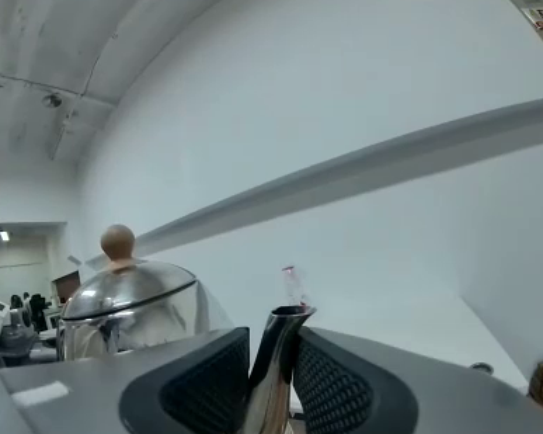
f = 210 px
Operator: Let me know the depth of the steel spout located at (x=265, y=398).
Robot: 3.5in
Operator: is the spot at (x=474, y=221) behind the spot at (x=181, y=194) depth-wise
(Y/N)
Robot: N
Operator: Estimate how far the steel spout located at (x=265, y=398) lies from the spot at (x=246, y=55) in the physical scene.
Robot: 58.0in
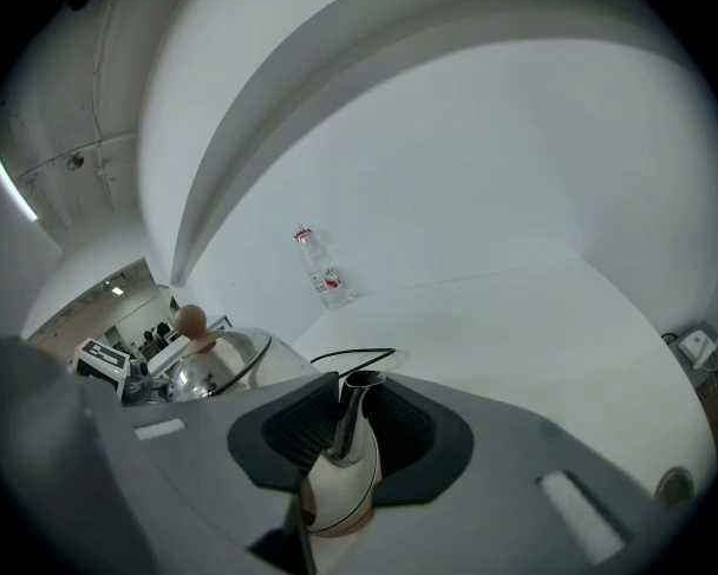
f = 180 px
Operator: Let me know the depth of the spot at (x=409, y=315).
Robot: 17.3in
Operator: is the white wall located at (x=476, y=165) behind the spot at (x=305, y=261) depth-wise
(Y/N)
Robot: N
Operator: Estimate how far the spot at (x=269, y=207) lies from the spot at (x=286, y=229) in the physical scene.
Robot: 4.7in
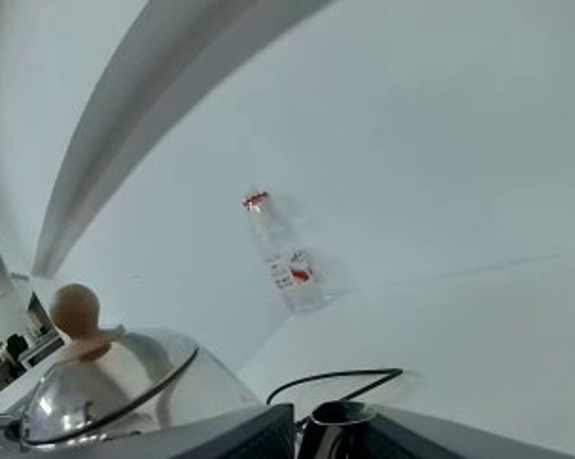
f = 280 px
Operator: Let me know the depth of the spot at (x=207, y=59).
Robot: 24.3in
Operator: is the spot at (x=424, y=312) behind the spot at (x=275, y=318) depth-wise
(Y/N)
Robot: N
Operator: Estimate how far the spot at (x=462, y=116) lies from the spot at (x=216, y=221) in the physical scene.
Robot: 24.6in
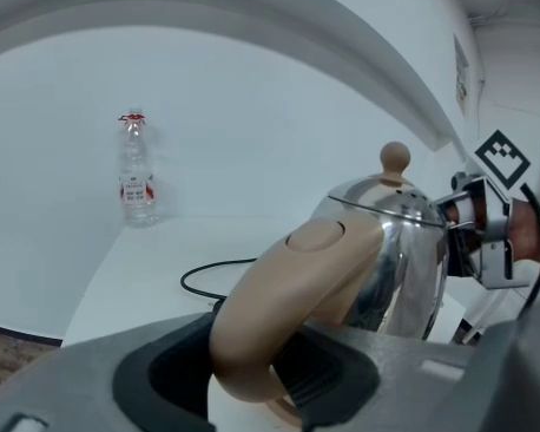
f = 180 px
Operator: Let me know the depth of the tan handle located at (x=281, y=286).
Robot: 3.2in
Operator: is the spot at (x=249, y=367) behind the spot at (x=193, y=191) depth-wise
(Y/N)
Robot: N
Operator: Estimate how far the tan handle located at (x=281, y=286) lies from the spot at (x=170, y=255) in the physical scene.
Robot: 13.7in
